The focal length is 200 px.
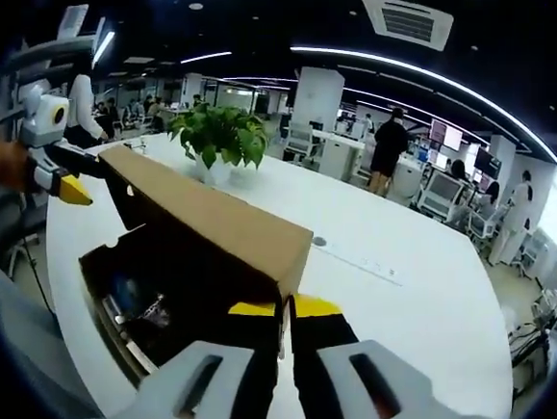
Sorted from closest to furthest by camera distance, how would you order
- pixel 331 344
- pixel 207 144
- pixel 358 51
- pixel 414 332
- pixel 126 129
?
pixel 331 344 → pixel 414 332 → pixel 207 144 → pixel 358 51 → pixel 126 129

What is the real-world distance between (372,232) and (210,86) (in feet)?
22.496

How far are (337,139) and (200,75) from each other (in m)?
5.264

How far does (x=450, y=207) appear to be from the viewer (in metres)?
1.794

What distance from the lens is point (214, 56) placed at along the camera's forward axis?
14.526ft

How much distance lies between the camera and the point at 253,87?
5446 mm

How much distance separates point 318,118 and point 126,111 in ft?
18.776

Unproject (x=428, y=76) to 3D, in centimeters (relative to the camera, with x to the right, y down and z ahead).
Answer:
(304.5, -269.6, 259.3)

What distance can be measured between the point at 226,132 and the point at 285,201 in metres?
0.305

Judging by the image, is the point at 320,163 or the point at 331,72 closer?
the point at 320,163

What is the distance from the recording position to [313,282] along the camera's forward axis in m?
0.390

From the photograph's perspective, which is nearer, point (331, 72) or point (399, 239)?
point (399, 239)

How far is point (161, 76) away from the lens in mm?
4654

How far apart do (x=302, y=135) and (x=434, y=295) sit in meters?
3.238

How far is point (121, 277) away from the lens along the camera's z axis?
253mm

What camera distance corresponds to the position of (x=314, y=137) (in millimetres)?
3266

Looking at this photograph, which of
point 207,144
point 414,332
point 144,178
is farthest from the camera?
point 207,144

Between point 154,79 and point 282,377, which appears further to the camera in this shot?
point 154,79

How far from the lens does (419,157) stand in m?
4.120

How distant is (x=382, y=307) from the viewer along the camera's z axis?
13.33 inches

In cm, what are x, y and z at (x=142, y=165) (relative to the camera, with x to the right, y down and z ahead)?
(-13.6, -4.3, 16.7)

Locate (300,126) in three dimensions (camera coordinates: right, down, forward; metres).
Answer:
(0.370, -1.403, 3.228)

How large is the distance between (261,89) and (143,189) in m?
6.607
